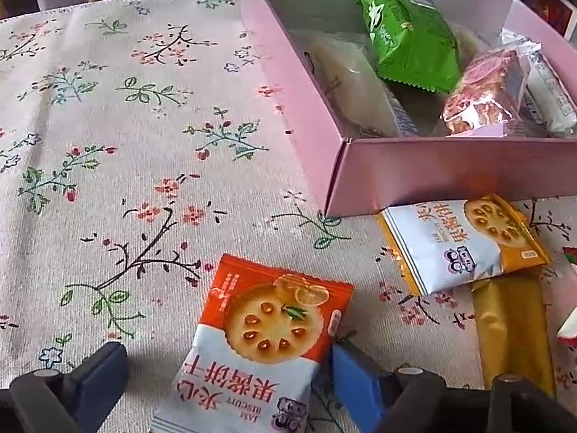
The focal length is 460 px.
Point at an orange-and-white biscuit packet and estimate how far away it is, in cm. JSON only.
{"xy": [236, 404], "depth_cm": 14.4}
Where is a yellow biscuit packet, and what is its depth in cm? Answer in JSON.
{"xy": [448, 243], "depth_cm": 17.6}
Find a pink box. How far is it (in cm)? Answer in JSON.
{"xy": [356, 176], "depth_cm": 18.1}
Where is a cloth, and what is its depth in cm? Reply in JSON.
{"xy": [34, 190], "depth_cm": 20.8}
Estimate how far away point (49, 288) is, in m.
0.18
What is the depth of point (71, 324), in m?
0.17
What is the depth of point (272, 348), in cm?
15.3
